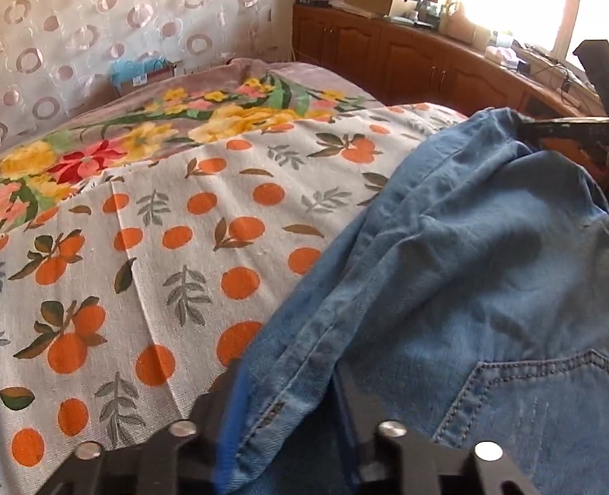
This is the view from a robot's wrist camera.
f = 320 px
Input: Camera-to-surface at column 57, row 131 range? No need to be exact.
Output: 81 centimetres
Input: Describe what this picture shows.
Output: A blue denim garment lies over a bed covered with printed fabric, with dark gripper jaws in the foreground and wooden cabinets beneath a bright window behind.
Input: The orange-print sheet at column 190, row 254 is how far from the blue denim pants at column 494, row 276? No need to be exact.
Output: 17 centimetres
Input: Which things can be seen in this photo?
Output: Blue denim clothing, a sheet with an orange-fruit print, a floral cover, wooden cabinets, a patterned wall or curtain, a window and dark gripper parts are in view.
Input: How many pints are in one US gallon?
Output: Eight pints
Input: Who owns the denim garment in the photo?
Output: The photo can't tell us who owns it.
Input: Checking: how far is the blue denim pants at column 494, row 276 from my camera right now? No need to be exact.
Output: 15 centimetres
